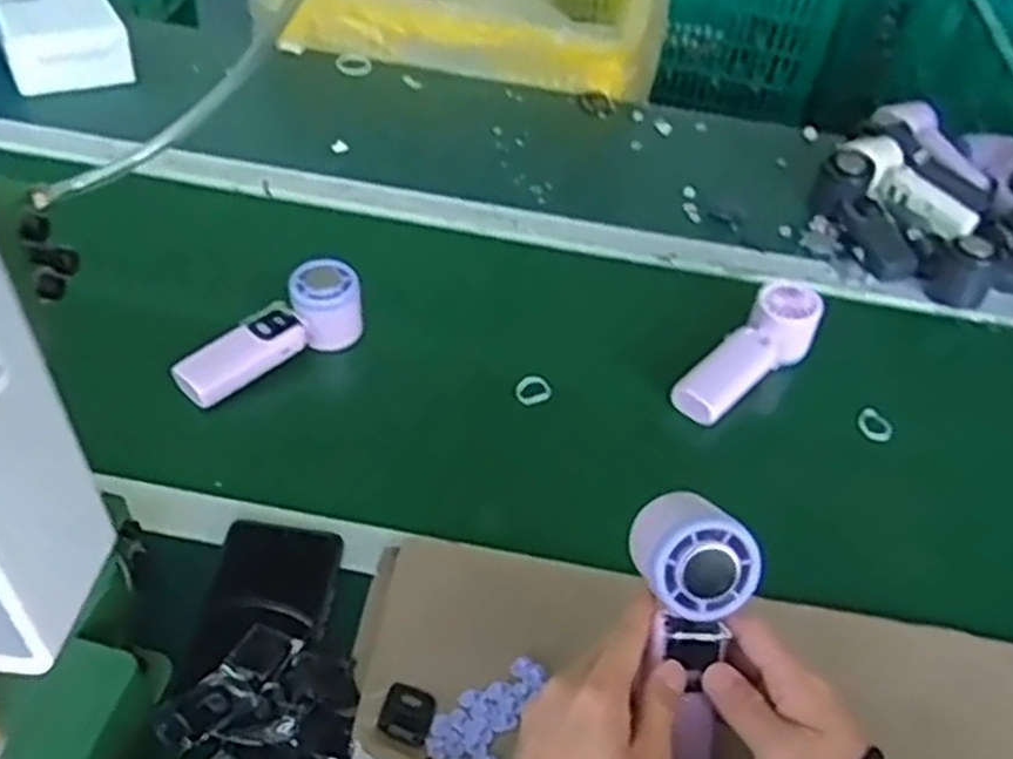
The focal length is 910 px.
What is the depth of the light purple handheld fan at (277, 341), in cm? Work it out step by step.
Edges: (194, 404), (358, 275)
True span ≈ 16.9 cm
Span in the image = √((358 − 194)² + (404 − 275)²) = 209 px
Distance from the camera = focal length × true span / span in the image = 910 × 16.9 / 209 = 73.6 cm
